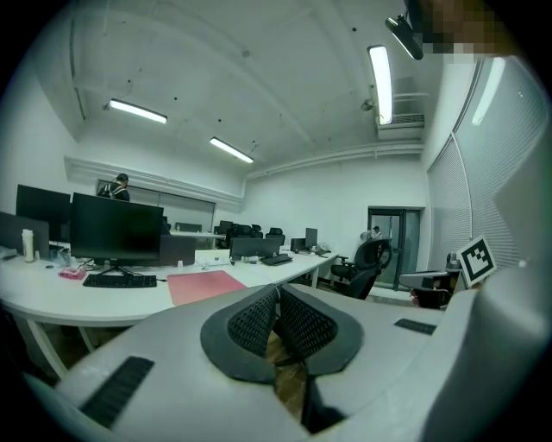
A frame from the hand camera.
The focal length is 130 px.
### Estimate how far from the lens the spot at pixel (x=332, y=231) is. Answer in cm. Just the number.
276.7

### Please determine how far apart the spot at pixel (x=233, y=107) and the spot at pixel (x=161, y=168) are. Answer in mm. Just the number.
2401

